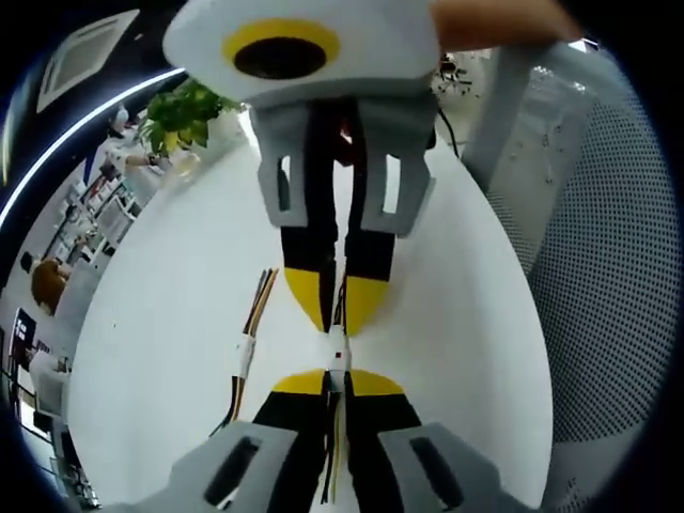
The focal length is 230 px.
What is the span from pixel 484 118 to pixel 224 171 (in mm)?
513

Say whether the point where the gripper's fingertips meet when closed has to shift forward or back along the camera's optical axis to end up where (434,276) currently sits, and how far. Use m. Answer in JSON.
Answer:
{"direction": "forward", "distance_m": 0.020}

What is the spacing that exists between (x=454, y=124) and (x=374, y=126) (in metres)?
2.67

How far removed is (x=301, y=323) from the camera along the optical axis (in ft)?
0.51

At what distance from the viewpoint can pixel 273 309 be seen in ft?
0.56

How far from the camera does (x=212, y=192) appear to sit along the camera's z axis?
39.0 cm

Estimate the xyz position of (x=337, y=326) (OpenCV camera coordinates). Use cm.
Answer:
(-0.1, 3.9, 14.2)

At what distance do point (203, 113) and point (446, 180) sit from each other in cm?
65.3

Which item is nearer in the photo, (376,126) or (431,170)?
(376,126)

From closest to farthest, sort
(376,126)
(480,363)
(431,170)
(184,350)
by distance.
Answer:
(376,126)
(480,363)
(184,350)
(431,170)

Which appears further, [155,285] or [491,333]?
[155,285]

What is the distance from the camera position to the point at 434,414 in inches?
3.75

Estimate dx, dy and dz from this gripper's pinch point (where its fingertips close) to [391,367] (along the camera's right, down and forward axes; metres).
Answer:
(0.033, 0.009, -0.004)

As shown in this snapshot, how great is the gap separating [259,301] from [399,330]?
11.2 centimetres

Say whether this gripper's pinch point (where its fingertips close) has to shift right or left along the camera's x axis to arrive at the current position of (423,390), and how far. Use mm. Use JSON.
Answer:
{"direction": "right", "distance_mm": 49}

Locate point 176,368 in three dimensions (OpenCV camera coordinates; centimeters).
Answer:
(-16.2, 10.2, 16.5)

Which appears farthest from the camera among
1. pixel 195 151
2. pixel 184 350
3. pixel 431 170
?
pixel 195 151

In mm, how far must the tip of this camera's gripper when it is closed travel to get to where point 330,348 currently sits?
13

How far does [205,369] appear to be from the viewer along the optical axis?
0.16 meters

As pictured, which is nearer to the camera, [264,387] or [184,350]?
[264,387]

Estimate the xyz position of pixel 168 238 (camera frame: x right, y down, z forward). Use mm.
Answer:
(-341, -53, 356)

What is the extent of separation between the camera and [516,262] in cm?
12.6

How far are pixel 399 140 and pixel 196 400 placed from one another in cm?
23.1

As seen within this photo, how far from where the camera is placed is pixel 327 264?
12.0 cm

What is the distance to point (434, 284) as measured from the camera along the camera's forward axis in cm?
14.1

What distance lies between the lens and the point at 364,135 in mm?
83

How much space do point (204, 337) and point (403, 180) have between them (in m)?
0.20
